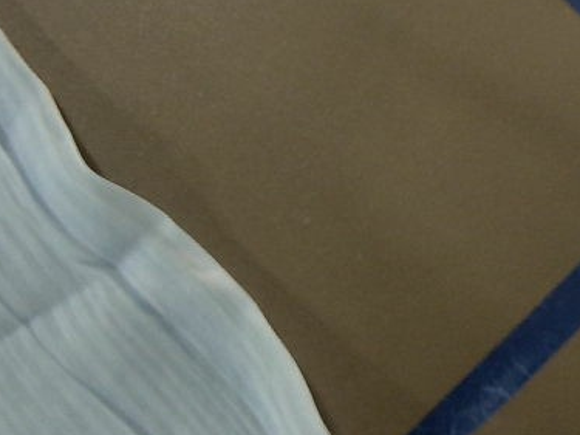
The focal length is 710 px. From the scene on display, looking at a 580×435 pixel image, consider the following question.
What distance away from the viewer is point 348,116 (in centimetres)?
17.5

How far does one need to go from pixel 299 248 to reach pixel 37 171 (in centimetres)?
6.8

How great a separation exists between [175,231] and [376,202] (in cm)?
4.9

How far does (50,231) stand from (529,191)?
0.383 feet

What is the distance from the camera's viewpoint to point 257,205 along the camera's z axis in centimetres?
17.6

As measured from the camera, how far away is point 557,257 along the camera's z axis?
0.548ft

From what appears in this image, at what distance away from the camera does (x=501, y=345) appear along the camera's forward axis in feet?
0.548

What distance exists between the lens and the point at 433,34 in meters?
0.175

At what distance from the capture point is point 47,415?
0.174m

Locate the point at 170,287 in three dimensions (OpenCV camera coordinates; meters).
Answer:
(-0.028, 0.016, 0.170)

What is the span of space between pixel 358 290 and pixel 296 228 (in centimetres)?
2.1

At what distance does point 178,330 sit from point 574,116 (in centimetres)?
10.7

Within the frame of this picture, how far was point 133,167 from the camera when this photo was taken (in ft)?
0.592

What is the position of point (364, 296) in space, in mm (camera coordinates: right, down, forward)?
(18, 19, 171)

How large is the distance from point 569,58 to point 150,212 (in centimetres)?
10.8

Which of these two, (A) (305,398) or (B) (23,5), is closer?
(A) (305,398)

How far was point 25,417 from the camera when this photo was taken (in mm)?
175

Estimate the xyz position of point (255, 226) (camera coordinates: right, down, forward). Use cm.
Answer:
(-0.8, 0.2, 17.6)

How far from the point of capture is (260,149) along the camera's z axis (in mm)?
177
